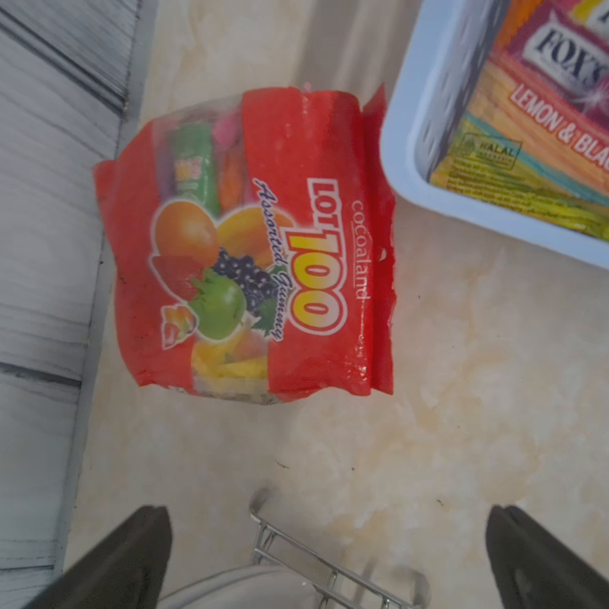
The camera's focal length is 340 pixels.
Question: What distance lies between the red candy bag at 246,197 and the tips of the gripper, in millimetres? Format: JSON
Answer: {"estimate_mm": 124}

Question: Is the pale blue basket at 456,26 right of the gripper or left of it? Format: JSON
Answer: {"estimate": "right"}

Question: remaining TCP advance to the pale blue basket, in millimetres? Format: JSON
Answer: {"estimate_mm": 63}

